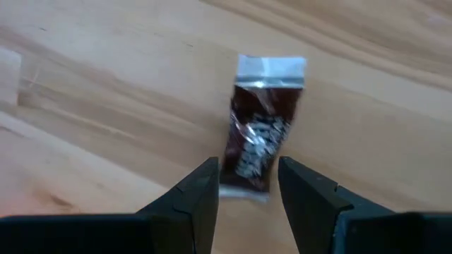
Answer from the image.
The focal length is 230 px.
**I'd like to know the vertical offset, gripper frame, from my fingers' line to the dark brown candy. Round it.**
Around 0.01 meters up, I think.

